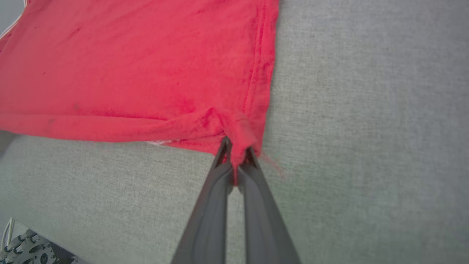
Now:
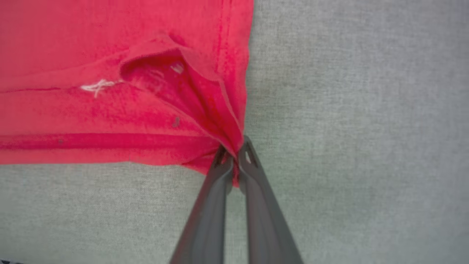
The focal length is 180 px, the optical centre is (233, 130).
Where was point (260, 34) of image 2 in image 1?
[303, 78]
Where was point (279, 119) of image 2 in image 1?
[316, 146]
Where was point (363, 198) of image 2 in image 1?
[412, 244]
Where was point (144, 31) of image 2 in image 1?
[218, 72]
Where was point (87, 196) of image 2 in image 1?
[145, 190]
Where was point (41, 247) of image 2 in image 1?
[92, 232]
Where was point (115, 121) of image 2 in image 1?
[184, 131]
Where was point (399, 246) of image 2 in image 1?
out of view
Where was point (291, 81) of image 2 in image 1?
[328, 115]
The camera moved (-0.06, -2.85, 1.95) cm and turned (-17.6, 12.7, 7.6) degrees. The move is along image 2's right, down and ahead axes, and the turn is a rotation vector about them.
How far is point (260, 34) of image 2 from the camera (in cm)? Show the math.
Same point in image 1: (303, 78)
Lens distortion: small
Corrected for the turn = (303, 78) rotated by (17.6, -12.7, -7.6) degrees = (255, 8)
Shift in y = 8 - 34 = -26 px
Pixels from centre = 8 - 130 = -122 px
Depth = (focal length * move down - pixels from centre * move ahead) / shift = (180 * (-2.85) - (-122) * 1.95) / (-26) = (-513 - (-237.9)) / (-26) = -275.1 / (-26) = 10.6 cm
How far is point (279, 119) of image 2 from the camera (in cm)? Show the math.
Same point in image 1: (316, 146)
Lens distortion: small
Corrected for the turn = (316, 146) rotated by (17.6, -12.7, -7.6) degrees = (271, 83)
Shift in y = 83 - 119 = -36 px
Pixels from centre = 83 - 130 = -47 px
Depth = (focal length * move down - pixels from centre * move ahead) / shift = (180 * (-2.85) - (-47) * 1.95) / (-36) = (-513 - (-91.65)) / (-36) = -421.35 / (-36) = 11.7 cm
